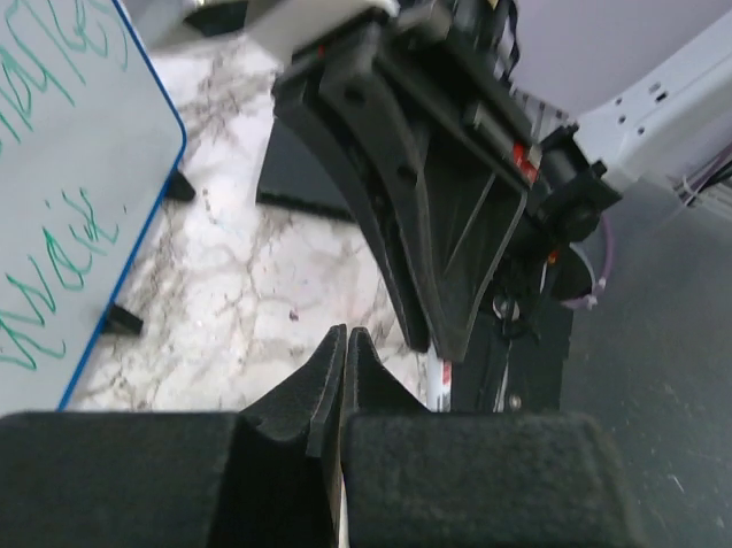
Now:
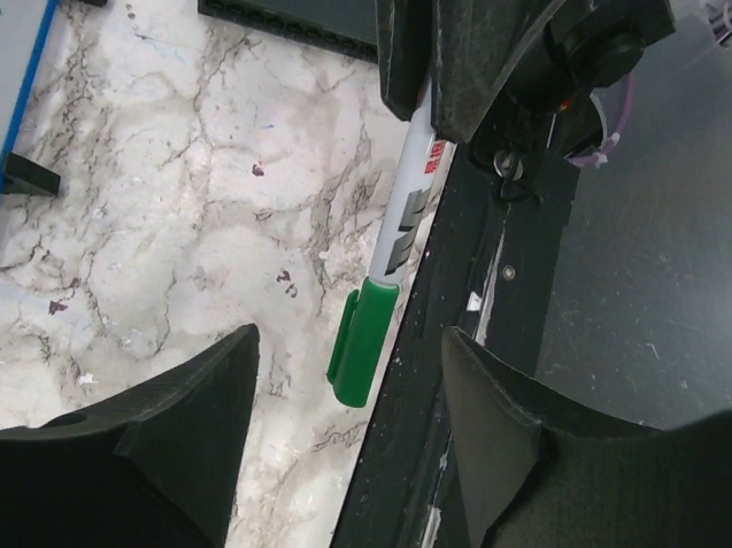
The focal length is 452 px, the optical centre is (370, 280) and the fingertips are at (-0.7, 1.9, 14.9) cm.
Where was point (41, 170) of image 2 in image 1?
[131, 316]
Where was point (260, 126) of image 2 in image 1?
[297, 282]
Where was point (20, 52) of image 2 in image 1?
[131, 235]
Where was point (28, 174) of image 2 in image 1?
[122, 318]
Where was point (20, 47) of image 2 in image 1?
[132, 232]
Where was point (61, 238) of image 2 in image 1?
[136, 369]
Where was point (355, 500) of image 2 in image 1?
out of view
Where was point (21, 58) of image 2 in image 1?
[131, 239]
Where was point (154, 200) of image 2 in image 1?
[211, 339]
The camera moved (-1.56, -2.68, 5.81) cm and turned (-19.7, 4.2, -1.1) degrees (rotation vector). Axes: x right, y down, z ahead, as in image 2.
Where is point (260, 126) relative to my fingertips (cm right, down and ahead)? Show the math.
In image 1: (297, 282)
Lens distortion: small
Corrected for the turn = (297, 282) rotated by (19.7, -4.2, 1.1) degrees = (258, 117)
Shift in y = 117 - 126 = -9 px, too small to triangulate
Depth by eye ≈ 33.0 cm
Right of the camera = (x - centre x) × depth / focal length = (260 - 370) × 33.0 / 452 = -8.0 cm
Down from the camera = (y - centre y) × depth / focal length = (126 - 280) × 33.0 / 452 = -11.2 cm
From the fingertips = (right, down, depth) - fingertips = (-8.0, -11.2, 33.0) - (-0.7, 1.9, 14.9) = (-7.3, -13.1, 18.1) cm
Would closing now pinch that exact spot? no
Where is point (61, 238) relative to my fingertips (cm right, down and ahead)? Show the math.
In image 1: (136, 369)
Lens distortion: small
Corrected for the turn = (136, 369) rotated by (19.7, -4.2, 1.1) degrees = (94, 207)
Shift in x = 94 - 61 = 33 px
Pixels from centre = 94 - 370 = -276 px
Depth = (focal length × move right - pixels from centre × move ahead) / shift = (452 × (-1.56) - (-276) × 5.81) / 33 = (-705.12 - (-1603.56)) / 33 = 898.44 / 33 = 27.2 cm
Right of the camera ≈ -18.9 cm
Down from the camera ≈ -2.5 cm
From the fingertips = (right, down, depth) - fingertips = (-18.9, -2.5, 27.2) - (-0.7, 1.9, 14.9) = (-18.2, -4.4, 12.3) cm
Would closing now pinch that exact spot? no
